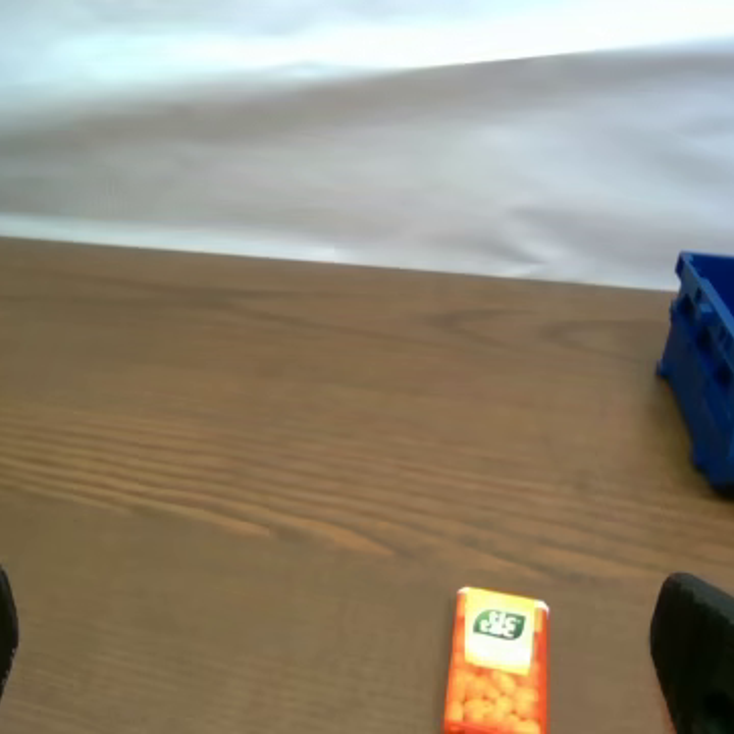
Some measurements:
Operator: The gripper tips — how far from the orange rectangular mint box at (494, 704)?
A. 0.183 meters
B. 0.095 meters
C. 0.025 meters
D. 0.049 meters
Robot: A
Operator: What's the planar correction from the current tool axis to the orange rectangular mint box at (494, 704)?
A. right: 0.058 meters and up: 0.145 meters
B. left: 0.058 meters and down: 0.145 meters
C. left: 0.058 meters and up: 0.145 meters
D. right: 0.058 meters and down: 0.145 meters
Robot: D
